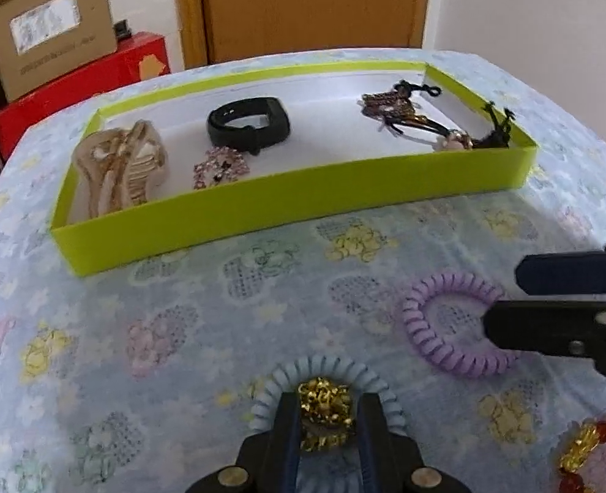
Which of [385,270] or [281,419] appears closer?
[281,419]

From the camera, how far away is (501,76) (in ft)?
1.30

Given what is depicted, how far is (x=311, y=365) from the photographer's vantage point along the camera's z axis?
0.434 feet

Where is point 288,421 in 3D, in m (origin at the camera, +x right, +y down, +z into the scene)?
(-0.004, 0.048, 0.095)

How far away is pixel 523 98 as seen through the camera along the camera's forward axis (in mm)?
346

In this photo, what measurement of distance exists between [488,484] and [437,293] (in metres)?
0.09

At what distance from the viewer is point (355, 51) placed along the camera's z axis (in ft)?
1.36

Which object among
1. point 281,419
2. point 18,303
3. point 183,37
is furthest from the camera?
point 183,37

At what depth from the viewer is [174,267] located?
17.4cm

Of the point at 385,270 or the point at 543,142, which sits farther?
the point at 543,142

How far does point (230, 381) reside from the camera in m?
0.13

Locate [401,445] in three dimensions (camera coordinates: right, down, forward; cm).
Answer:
(2.5, 5.1, 8.5)

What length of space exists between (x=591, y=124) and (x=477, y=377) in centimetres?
127.4

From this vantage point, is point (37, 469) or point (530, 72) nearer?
point (37, 469)

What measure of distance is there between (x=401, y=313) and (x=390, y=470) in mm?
84

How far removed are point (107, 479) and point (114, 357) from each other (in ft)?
0.17

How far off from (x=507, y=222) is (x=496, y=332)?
0.328ft

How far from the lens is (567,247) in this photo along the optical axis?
18.1cm

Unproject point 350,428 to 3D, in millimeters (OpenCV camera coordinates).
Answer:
(16, 61, 116)

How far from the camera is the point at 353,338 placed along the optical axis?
0.471ft

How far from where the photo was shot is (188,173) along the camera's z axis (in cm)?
22.8

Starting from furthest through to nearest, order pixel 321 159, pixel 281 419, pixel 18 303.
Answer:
pixel 321 159 → pixel 18 303 → pixel 281 419

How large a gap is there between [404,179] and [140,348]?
5.90 inches
